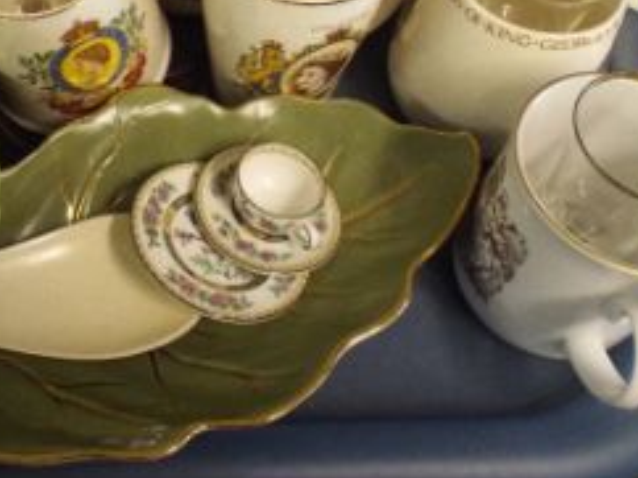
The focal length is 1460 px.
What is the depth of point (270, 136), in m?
0.56
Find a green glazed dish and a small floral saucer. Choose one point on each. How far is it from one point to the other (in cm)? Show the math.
Green glazed dish: pixel (138, 389), depth ≈ 51.7 cm
Small floral saucer: pixel (201, 257), depth ≈ 53.0 cm
Difference across the image ≈ 5.0 cm
Depth difference = 53.0 - 51.7 = 1.3 cm
Distance = √(difference across the image² + depth difference²) = √(5.0² + 1.3²) = 5.2 cm
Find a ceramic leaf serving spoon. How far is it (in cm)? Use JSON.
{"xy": [9, 299], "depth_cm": 53.1}
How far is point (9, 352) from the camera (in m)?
0.52
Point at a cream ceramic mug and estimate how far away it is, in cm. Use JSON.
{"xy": [605, 228], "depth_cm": 54.4}
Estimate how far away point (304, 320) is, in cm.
52.6
